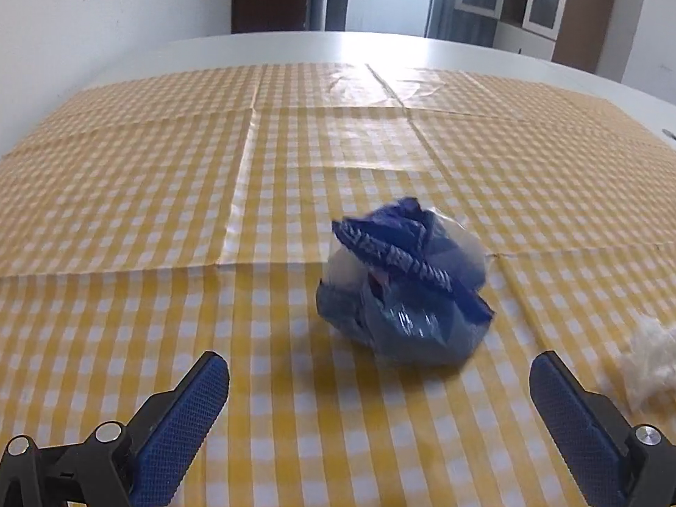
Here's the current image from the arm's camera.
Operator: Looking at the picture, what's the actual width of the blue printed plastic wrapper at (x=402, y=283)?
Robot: 76 mm
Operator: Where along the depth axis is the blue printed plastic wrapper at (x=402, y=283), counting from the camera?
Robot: 157 mm
